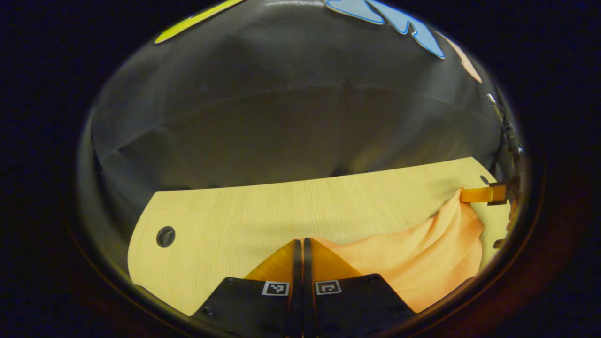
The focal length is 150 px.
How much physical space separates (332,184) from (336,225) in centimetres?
9.5

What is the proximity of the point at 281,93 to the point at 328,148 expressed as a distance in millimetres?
125

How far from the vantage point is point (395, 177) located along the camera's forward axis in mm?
272

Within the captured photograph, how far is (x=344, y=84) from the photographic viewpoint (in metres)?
0.179

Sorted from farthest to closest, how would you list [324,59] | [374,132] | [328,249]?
[374,132] → [324,59] → [328,249]

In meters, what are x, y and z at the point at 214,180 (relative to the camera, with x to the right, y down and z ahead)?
(-0.168, 0.019, 0.261)

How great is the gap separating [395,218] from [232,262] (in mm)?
246

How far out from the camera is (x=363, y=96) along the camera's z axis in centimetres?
19.2

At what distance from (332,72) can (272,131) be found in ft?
0.445

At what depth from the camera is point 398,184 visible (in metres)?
0.252

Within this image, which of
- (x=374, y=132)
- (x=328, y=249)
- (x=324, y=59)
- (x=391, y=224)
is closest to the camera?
(x=328, y=249)

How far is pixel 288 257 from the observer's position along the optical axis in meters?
0.101

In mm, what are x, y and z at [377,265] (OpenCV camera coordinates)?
(97, 133, 137)

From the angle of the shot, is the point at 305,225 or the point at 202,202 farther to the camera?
the point at 202,202

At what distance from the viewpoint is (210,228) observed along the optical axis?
0.193m

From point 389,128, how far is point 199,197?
0.399m

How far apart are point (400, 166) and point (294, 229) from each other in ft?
0.913

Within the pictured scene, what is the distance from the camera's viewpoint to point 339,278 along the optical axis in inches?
2.79

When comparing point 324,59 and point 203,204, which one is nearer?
point 324,59

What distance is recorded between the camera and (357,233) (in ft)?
0.594

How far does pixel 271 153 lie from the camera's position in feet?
0.783

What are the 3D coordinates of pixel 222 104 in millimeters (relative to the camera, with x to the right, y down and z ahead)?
(-114, -113, 178)

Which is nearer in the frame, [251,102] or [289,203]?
[251,102]
